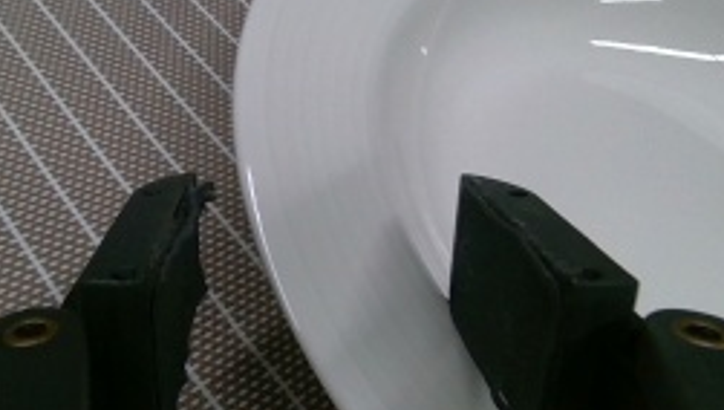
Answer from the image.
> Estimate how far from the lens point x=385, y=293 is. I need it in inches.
It's roughly 4.2 inches from the lens.
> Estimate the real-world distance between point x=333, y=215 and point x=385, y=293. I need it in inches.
My estimate is 0.6 inches.
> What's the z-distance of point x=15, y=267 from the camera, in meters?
Somewhere near 0.121 meters.
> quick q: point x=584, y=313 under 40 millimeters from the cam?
nope
